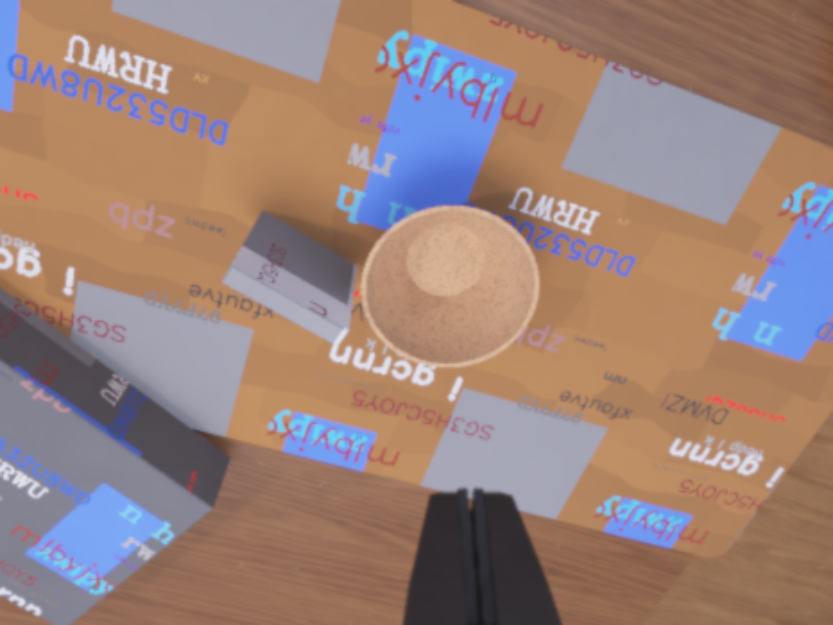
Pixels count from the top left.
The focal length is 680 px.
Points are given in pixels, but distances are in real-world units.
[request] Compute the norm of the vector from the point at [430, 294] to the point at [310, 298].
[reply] 83 mm
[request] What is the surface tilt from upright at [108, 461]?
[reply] 90°
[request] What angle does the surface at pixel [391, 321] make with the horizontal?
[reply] 66°
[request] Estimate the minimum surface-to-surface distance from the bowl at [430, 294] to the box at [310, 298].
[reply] 4 mm
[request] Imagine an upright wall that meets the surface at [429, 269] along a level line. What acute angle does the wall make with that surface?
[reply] 90°
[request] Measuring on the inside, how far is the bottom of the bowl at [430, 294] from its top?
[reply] 37 mm
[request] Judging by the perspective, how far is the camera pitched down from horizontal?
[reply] 63°
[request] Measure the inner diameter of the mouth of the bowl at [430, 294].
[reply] 79 mm
